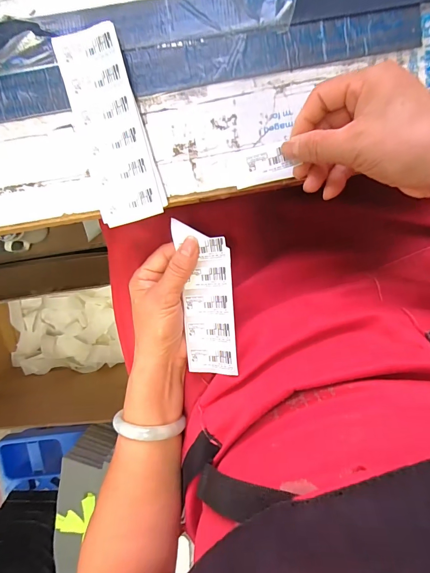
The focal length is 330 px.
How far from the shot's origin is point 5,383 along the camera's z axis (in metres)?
0.944

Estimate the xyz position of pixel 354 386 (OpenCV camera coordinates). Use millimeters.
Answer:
(100, 71, 233)

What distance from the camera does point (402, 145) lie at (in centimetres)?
20.2

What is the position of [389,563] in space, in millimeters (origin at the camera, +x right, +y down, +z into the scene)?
(76, 122, 143)

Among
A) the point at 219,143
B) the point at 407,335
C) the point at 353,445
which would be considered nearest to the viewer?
the point at 353,445

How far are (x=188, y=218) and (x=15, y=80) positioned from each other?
0.647ft

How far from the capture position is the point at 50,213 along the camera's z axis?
0.301m

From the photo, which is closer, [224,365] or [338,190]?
[338,190]

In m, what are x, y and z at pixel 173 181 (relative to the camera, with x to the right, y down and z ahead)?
(-0.037, -0.094, 0.293)

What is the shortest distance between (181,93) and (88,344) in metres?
0.877

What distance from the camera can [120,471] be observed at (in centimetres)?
29.8

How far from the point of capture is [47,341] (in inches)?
40.21

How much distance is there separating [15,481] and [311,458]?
1.139 metres

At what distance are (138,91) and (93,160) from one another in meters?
0.072

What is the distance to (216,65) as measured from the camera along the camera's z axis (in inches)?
11.00

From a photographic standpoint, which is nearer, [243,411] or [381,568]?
[381,568]

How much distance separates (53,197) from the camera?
298 mm

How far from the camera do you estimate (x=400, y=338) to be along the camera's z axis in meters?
0.249

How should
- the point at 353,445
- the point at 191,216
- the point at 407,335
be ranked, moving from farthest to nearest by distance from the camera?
the point at 191,216 → the point at 407,335 → the point at 353,445

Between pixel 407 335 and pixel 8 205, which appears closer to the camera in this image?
pixel 407 335

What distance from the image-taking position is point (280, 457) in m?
0.226

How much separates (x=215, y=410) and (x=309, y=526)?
0.440ft

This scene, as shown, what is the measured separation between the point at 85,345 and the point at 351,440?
972 mm
